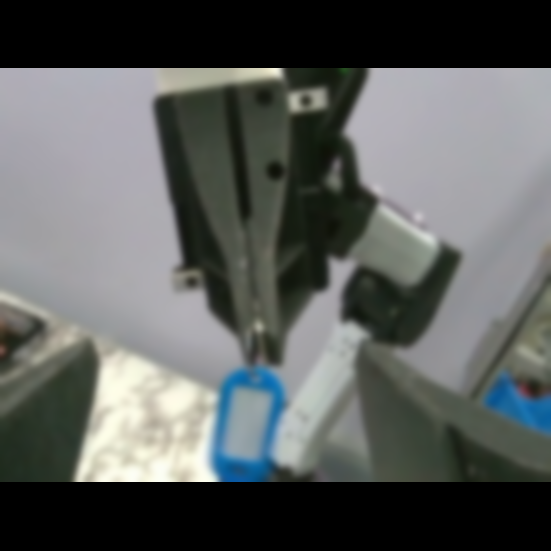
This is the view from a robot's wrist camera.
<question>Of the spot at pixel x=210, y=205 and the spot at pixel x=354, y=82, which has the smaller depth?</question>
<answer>The spot at pixel x=210, y=205</answer>
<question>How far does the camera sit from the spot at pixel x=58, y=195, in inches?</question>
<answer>About 37.3in</answer>
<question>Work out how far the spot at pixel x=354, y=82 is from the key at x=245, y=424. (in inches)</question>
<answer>About 9.2in</answer>
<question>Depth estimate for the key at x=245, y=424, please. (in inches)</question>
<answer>About 7.1in</answer>
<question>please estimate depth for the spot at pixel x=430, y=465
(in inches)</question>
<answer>About 3.6in</answer>
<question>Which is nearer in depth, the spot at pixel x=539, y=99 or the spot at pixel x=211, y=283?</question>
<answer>The spot at pixel x=211, y=283</answer>
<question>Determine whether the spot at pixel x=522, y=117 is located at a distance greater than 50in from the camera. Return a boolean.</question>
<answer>False</answer>
